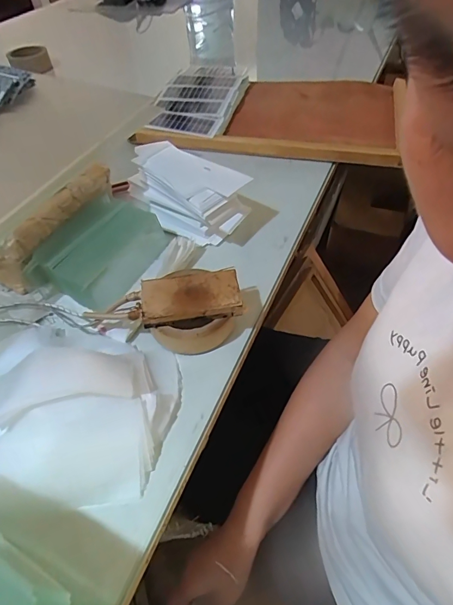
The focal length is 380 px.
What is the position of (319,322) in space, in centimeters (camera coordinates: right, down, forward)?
(26.4, 5.8, 107.1)

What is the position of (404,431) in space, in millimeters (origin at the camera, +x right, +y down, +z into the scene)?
(130, 94, 274)

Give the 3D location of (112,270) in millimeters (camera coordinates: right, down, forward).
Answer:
(-137, -38, 454)

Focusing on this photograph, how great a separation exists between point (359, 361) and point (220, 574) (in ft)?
0.93

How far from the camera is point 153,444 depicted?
0.32 meters

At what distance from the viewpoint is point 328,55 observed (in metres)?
1.31

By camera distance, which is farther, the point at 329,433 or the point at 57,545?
the point at 329,433

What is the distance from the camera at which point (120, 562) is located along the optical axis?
11.09 inches

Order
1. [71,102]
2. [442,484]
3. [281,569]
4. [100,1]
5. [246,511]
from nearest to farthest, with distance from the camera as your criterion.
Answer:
[442,484], [246,511], [281,569], [71,102], [100,1]

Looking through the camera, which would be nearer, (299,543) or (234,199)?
(234,199)

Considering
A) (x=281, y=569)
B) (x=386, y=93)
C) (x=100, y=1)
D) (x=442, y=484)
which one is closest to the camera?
(x=442, y=484)

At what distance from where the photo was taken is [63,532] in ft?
0.95

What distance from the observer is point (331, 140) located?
0.61 metres

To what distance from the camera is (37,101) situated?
55.6cm

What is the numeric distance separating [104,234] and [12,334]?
152 mm

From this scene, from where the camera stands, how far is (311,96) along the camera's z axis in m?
0.72

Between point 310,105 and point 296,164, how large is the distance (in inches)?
7.11

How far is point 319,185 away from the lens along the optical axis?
21.77 inches

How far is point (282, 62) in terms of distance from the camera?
1.25 meters

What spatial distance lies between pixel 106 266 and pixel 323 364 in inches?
11.52

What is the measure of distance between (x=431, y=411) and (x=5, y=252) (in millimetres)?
430

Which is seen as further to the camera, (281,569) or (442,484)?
(281,569)

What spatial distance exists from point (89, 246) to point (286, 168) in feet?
1.11
